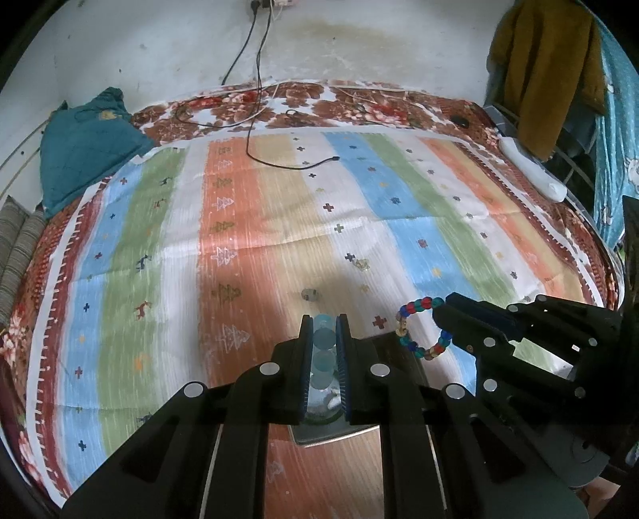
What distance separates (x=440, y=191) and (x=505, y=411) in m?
0.551

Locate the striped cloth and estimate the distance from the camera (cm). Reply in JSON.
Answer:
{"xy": [279, 223], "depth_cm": 40.1}

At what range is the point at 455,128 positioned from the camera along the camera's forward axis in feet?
2.693

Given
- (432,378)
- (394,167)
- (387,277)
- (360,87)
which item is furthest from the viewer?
(360,87)

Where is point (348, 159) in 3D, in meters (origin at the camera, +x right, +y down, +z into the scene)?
(0.059, -0.250, 0.552)

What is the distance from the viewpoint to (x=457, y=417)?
2.06 inches

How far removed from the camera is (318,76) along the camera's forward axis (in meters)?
0.785

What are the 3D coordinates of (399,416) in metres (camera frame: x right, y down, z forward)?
(0.021, 0.043, 0.056)

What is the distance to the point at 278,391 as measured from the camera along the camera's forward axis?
7.2 centimetres

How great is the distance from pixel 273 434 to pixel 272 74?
106.7cm

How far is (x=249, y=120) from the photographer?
640mm

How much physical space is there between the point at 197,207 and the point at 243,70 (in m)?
0.696

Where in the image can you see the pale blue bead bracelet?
[323, 339]

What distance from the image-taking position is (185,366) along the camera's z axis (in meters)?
0.241

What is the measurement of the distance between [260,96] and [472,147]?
84.6 centimetres

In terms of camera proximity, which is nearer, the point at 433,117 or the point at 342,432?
the point at 342,432

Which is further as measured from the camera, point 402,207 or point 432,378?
point 402,207

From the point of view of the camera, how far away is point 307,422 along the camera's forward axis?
22.7 cm

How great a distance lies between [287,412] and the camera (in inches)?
2.52
